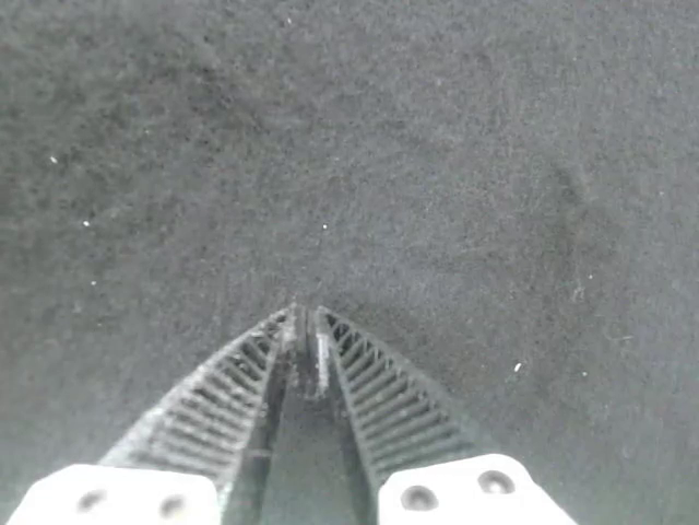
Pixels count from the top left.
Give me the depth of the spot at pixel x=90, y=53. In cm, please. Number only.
13.0
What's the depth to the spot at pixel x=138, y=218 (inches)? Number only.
5.1
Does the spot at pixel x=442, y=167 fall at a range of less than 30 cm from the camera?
Yes
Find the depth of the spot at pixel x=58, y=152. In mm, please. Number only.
126
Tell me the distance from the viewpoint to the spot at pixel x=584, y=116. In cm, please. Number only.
15.5
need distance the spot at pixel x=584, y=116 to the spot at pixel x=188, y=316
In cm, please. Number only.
13.2
